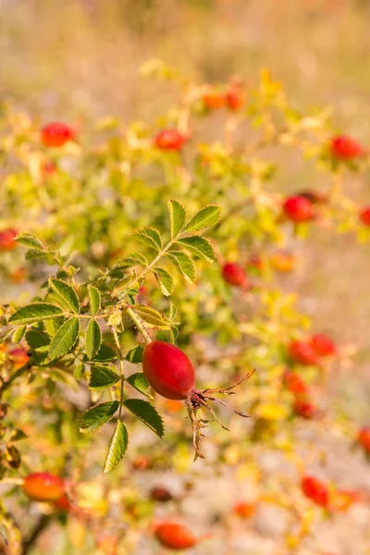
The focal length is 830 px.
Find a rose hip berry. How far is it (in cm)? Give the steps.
Location: (175, 536)
Edge pixels: (154, 529), (196, 543)
Apparent size = √((196 − 154)² + (543 − 529)²) = 44 px
Real size ≈ 2.1 cm
Depth = focal length × real size / apparent size = 830 × 2.1 / 44 = 39.6 cm
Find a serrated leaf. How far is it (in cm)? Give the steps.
Location: (35, 313)
Edge pixels: (9, 318), (60, 308)
Apparent size = √((60 − 9)² + (318 − 308)²) = 52 px
Real size ≈ 1.4 cm
Depth = focal length × real size / apparent size = 830 × 1.4 / 52 = 22.3 cm
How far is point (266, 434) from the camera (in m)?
0.421
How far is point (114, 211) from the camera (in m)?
0.403
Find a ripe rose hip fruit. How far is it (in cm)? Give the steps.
Location: (168, 370)
Edge pixels: (149, 343), (187, 396)
Apparent size = √((187 − 149)² + (396 − 343)²) = 65 px
Real size ≈ 1.8 cm
Depth = focal length × real size / apparent size = 830 × 1.8 / 65 = 23.0 cm
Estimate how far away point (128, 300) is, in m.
0.227
